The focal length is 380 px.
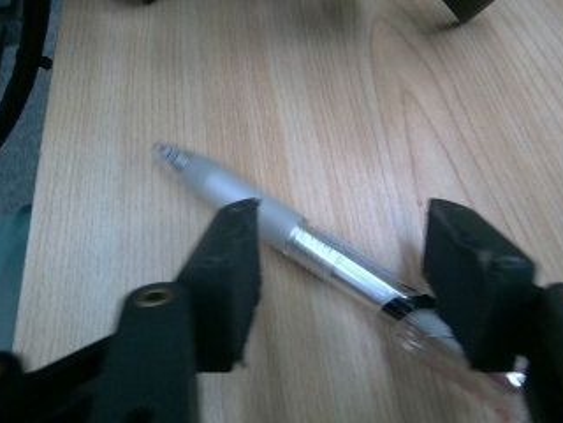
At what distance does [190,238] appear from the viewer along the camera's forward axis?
0.115 metres

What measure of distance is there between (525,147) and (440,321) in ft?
0.242

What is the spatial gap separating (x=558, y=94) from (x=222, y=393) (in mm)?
146

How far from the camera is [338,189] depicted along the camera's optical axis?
4.65 inches

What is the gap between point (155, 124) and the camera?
134mm

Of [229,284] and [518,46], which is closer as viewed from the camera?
[229,284]

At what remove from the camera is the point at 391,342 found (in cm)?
9.8

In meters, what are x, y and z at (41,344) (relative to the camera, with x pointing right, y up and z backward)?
(-0.064, -0.035, -0.106)

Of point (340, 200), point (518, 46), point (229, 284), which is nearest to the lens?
point (229, 284)

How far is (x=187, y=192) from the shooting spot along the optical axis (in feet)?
0.399

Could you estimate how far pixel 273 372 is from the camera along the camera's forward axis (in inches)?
3.85

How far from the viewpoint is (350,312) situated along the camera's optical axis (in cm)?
10.2

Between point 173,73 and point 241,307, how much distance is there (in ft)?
0.335

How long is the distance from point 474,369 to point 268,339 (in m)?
0.051

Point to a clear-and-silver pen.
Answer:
[319,252]

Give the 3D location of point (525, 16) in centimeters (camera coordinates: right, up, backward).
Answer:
(9.7, 7.8, -14.5)

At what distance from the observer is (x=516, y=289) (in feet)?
0.209

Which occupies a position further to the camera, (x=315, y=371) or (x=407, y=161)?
(x=407, y=161)
